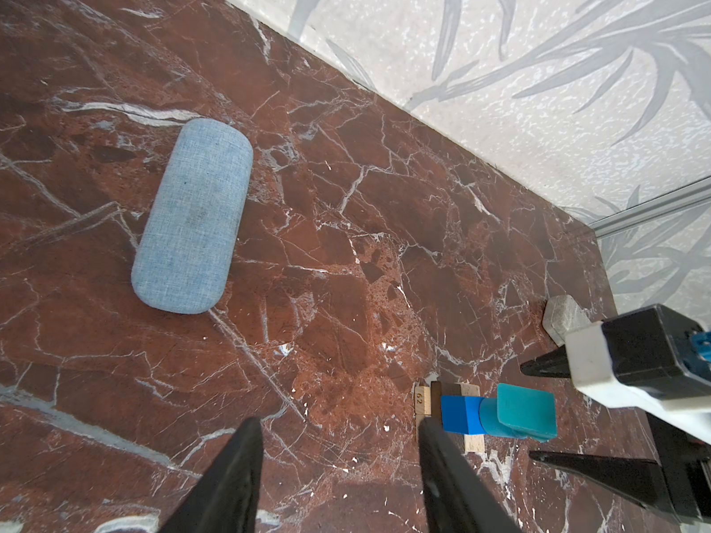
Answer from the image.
(1) How much distance separates the camera from pixel (x=294, y=257) (centimeters)? Round it.
Solution: Roughly 29cm.
(2) Distance from pixel (x=405, y=75) to the grey-blue case @ (x=192, y=216) (centimeters)? Round it.
Solution: Roughly 40cm.
(3) Which one is less deep in the scene, the grey-blue case @ (x=192, y=216) or pixel (x=446, y=214)?
Solution: The grey-blue case @ (x=192, y=216).
(4) If I'm looking through this camera, how far away is pixel (x=405, y=75) (centimeters)? Round it.
Solution: Roughly 46cm.
(5) Compute the depth of pixel (x=57, y=89) in camera coordinates. Answer in centimeters. Round it.
Solution: Roughly 23cm.
